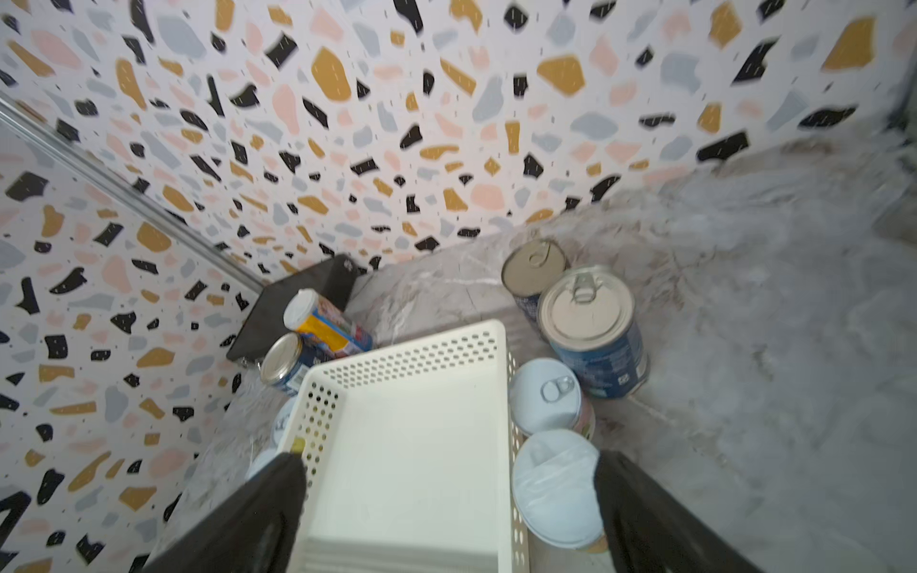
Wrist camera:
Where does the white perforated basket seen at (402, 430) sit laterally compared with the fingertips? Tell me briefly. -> Something like 72 mm left.
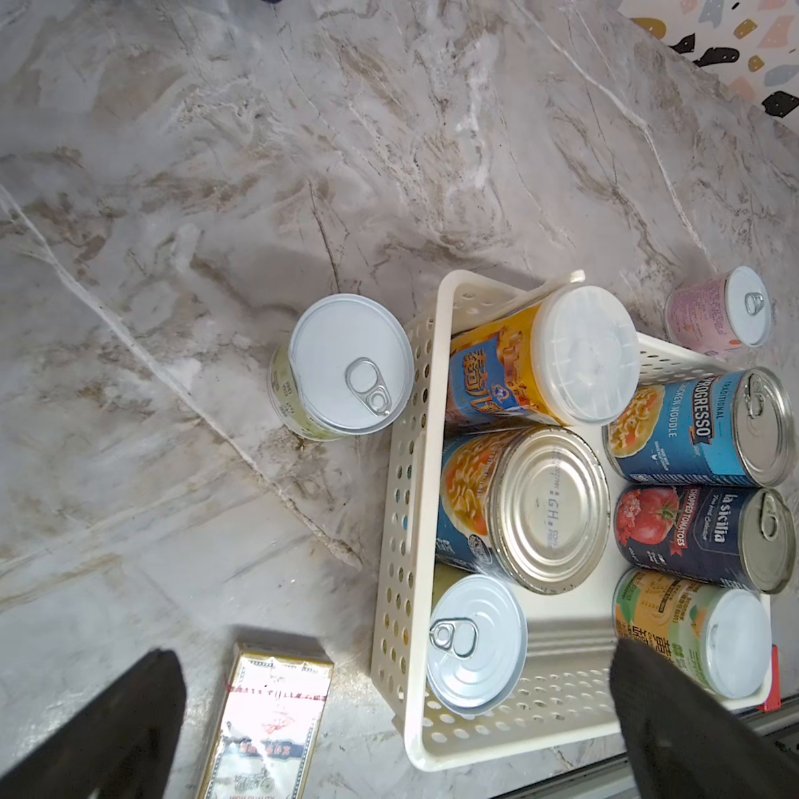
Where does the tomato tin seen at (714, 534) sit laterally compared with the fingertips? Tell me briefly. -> Something like 237 mm right.
